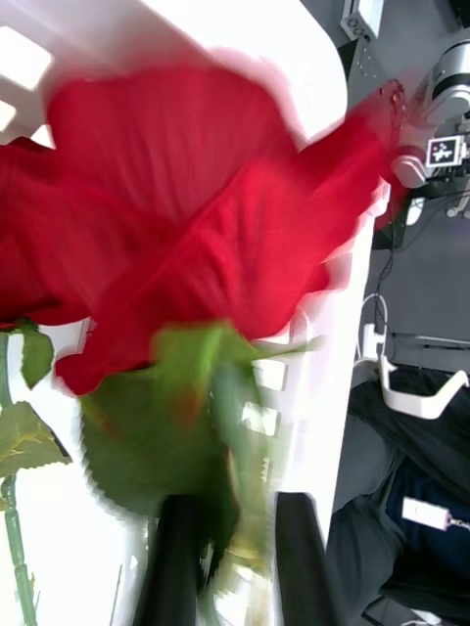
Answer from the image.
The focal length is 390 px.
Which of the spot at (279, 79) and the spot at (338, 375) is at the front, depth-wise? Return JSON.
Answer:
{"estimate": "spot at (338, 375)"}
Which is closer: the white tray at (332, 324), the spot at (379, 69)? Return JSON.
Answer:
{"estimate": "white tray at (332, 324)"}
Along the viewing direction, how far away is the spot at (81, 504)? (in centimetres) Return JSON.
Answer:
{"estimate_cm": 20.9}
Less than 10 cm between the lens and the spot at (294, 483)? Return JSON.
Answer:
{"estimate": false}
